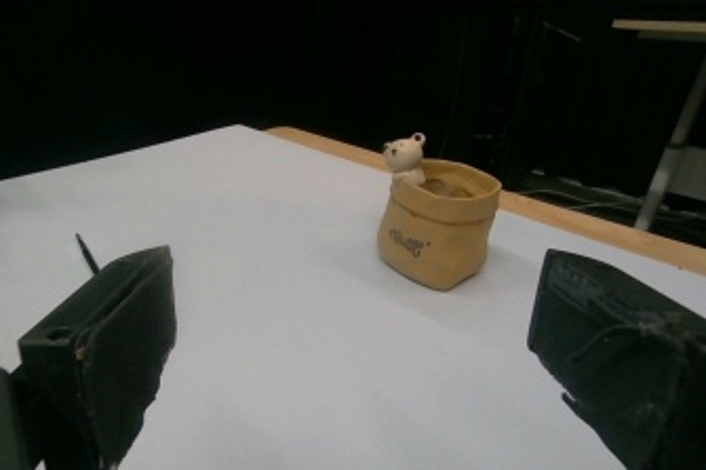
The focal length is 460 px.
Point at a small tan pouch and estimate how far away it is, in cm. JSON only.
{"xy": [437, 224], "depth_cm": 32.0}
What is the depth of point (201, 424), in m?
0.248
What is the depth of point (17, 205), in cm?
48.8
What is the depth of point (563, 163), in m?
2.091
